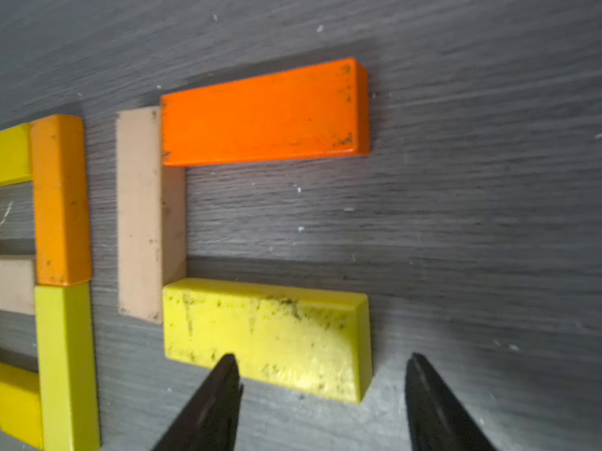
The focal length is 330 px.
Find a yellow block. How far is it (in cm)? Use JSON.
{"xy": [294, 334], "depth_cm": 11.7}
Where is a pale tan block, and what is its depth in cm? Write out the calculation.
Location: (150, 185)
Opposite edges: (117, 215), (185, 214)
Apparent size = sqrt((185 - 117)**2 + (215 - 214)**2) = 68 px
Real size ~ 3.3 cm
Distance from the camera = focal length * real size / apparent size = 330 * 3.3 / 68 = 16.0 cm
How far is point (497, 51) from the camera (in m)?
0.10
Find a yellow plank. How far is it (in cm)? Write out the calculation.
Location: (64, 314)
Opposite edges: (40, 377), (95, 373)
Apparent size = sqrt((95 - 40)**2 + (377 - 373)**2) = 55 px
Real size ~ 3.0 cm
Distance from the camera = focal length * real size / apparent size = 330 * 3.0 / 55 = 18.0 cm
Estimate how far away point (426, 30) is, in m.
0.11
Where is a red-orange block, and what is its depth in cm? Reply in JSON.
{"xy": [291, 115], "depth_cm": 11.5}
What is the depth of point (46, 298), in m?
0.18
